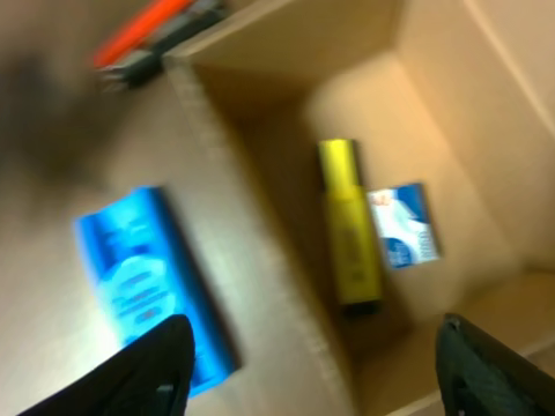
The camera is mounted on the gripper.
the small blue-and-white packet aperture needed: 3.2 centimetres.
length estimate for the small blue-and-white packet: 5.0 centimetres.
the yellow highlighter depth: 24.2 centimetres.
distance between the small blue-and-white packet at [406, 225] and the yellow highlighter at [348, 225]: 3.7 centimetres.
